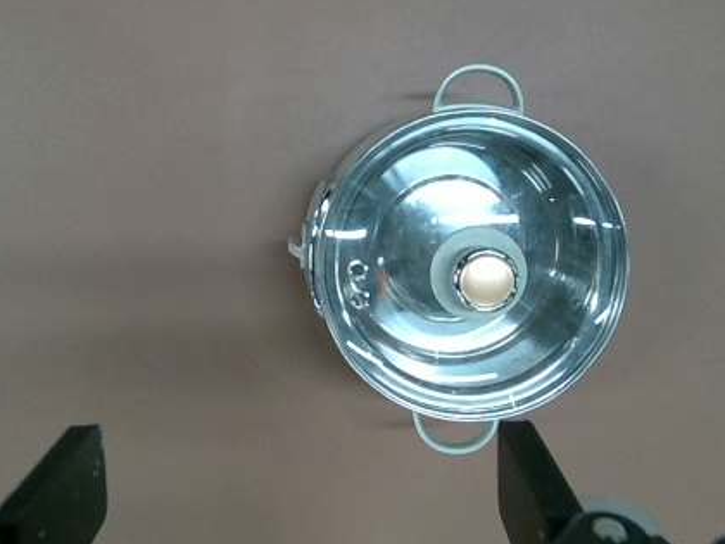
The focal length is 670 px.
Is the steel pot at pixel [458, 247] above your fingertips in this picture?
Yes.

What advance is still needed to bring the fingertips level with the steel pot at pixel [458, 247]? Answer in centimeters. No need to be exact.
31 centimeters.

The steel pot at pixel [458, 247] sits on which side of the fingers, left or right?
Right.

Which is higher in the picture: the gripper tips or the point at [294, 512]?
The gripper tips.

